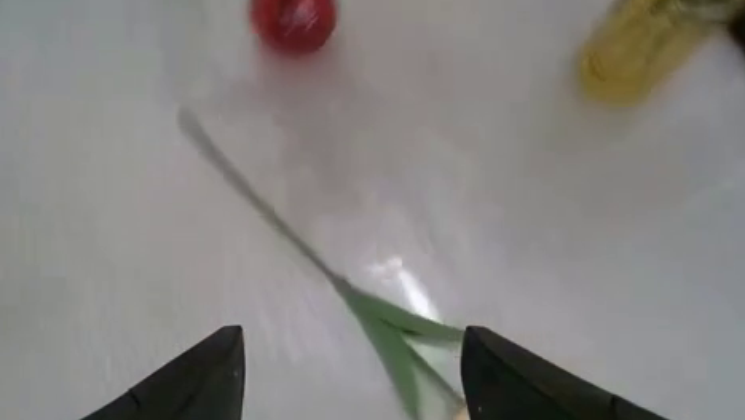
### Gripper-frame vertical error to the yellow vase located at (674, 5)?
Up by 3.6 inches.

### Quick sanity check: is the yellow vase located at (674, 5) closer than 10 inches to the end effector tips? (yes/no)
No.

